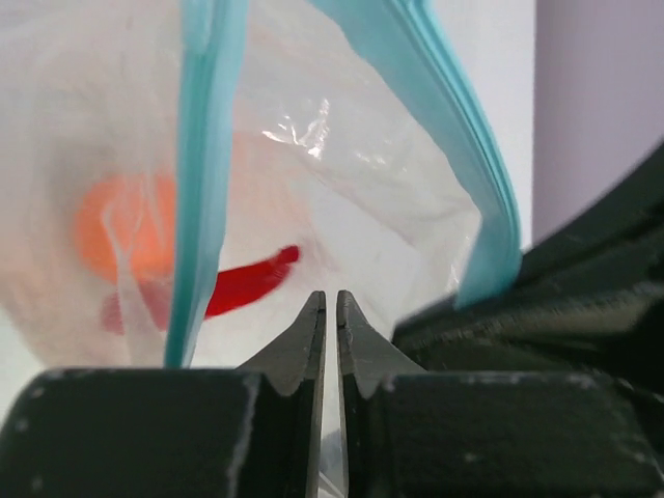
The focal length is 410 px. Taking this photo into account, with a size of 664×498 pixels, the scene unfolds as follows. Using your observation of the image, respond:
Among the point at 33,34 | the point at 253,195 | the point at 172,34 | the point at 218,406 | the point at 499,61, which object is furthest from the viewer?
the point at 499,61

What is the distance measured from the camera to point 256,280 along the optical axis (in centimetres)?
37.9

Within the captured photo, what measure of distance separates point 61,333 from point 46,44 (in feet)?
0.65

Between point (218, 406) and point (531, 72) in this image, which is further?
point (531, 72)

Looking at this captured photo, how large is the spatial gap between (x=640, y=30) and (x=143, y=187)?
729 mm

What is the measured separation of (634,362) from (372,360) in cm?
8.4

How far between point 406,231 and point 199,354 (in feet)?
0.92

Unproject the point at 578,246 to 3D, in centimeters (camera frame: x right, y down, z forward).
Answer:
(7.0, -0.2, 11.6)

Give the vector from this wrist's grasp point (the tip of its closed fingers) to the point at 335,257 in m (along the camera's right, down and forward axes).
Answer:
(0.002, -0.012, 0.284)

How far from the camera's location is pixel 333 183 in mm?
438

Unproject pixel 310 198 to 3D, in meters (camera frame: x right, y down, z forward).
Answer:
(-0.026, -0.055, 0.419)

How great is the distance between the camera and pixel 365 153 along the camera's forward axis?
0.46 m

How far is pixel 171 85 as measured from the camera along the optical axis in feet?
1.03

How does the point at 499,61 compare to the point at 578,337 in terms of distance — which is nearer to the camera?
the point at 578,337

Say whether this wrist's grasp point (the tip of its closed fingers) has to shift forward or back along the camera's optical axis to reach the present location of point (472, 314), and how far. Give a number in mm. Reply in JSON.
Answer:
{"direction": "back", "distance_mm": 25}

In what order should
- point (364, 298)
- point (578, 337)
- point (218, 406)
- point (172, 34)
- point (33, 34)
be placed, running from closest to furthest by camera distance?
1. point (218, 406)
2. point (578, 337)
3. point (33, 34)
4. point (172, 34)
5. point (364, 298)

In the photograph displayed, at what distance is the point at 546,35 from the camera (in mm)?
698

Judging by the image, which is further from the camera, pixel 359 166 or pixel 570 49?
pixel 570 49

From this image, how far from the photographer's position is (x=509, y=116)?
638mm

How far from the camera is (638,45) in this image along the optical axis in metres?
0.61

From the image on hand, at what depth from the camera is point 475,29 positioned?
1.830 ft

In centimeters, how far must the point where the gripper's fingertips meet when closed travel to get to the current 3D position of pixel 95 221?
21.5

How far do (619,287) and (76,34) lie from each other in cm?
34.8

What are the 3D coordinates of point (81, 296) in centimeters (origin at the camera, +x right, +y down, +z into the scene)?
(-18.3, 3.2, 29.0)

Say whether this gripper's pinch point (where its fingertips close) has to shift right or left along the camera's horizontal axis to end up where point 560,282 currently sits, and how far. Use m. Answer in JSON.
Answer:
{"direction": "right", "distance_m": 0.065}

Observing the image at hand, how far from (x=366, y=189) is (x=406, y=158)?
0.07 m

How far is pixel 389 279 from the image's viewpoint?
0.47 meters
